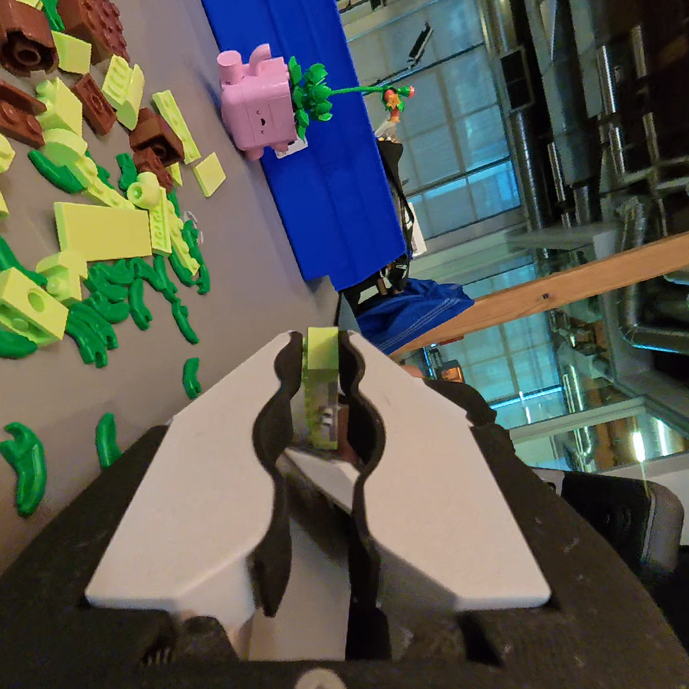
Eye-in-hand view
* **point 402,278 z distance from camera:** 173.8 cm.
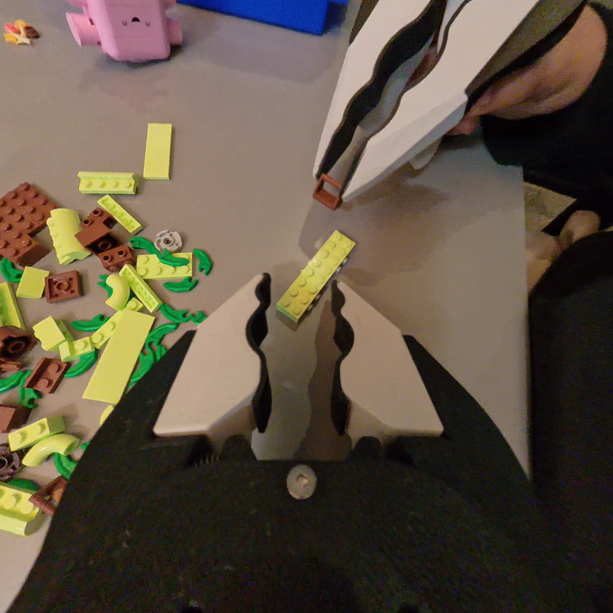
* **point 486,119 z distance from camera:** 21.2 cm.
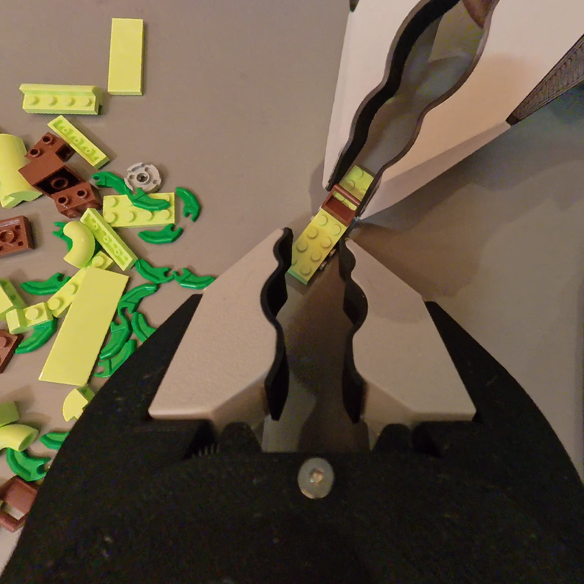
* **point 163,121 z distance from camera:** 16.3 cm.
